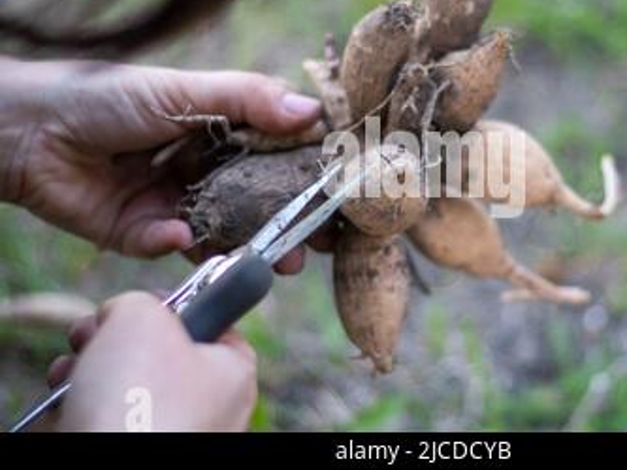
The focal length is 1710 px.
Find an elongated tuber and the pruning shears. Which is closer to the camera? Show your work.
Elongated tuber: at (479, 249), depth ≈ 79.5 cm
Pruning shears: at (236, 275), depth ≈ 64.1 cm
Depths: 64.1 < 79.5
Closer: pruning shears
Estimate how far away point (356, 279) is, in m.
0.75
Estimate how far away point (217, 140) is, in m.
0.77
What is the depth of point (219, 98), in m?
0.77
